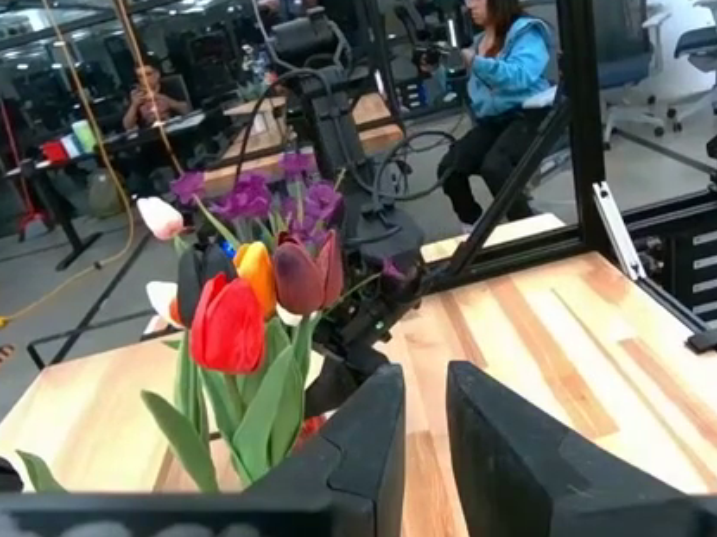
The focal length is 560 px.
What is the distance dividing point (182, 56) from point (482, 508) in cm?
468.0

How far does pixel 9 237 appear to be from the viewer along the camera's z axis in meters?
5.07

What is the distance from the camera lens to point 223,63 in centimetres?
429.9

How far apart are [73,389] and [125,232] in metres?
4.20

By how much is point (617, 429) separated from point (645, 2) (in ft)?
12.27

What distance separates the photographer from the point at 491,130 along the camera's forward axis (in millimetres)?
2489

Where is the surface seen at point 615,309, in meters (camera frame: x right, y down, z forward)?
(0.327, 0.053, 0.696)

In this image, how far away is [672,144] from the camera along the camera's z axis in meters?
3.51

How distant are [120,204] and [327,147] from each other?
4.25 meters

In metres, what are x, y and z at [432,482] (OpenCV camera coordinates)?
(0.071, 0.205, 0.525)

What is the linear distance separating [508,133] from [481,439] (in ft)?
8.06

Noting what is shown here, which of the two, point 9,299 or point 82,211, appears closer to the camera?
point 9,299

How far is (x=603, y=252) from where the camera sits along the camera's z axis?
83.2cm

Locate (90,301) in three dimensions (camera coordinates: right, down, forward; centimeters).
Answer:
(-163.8, 20.4, 346.6)

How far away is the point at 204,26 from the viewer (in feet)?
13.87

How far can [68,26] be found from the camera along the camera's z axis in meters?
4.24

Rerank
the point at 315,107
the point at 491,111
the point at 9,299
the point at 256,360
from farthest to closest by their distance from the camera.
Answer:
1. the point at 9,299
2. the point at 491,111
3. the point at 315,107
4. the point at 256,360

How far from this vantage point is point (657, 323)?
0.65 m

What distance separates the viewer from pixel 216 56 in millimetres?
4277

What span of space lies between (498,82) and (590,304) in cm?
176.2

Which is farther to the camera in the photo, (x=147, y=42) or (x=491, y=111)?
(x=147, y=42)

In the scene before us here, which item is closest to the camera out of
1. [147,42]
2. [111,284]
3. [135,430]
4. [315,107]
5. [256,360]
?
[256,360]

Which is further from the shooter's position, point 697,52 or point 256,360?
point 697,52
